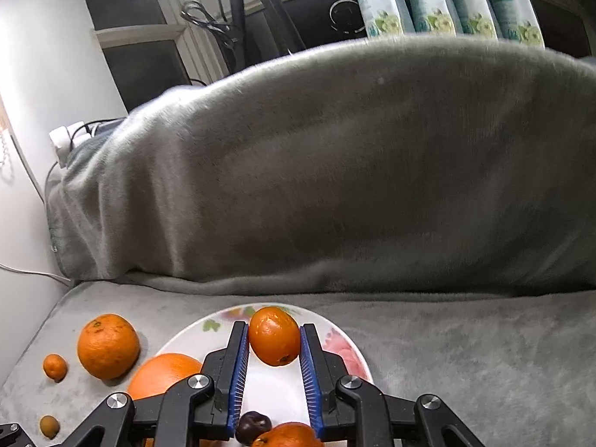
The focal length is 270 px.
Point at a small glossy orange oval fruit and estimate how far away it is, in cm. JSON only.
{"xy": [274, 333], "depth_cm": 11.1}
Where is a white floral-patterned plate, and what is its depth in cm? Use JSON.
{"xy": [279, 393], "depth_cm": 17.0}
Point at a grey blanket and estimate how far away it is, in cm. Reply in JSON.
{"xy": [414, 162], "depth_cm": 13.9}
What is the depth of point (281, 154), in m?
0.169
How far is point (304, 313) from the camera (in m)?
0.186
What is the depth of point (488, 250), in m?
0.148
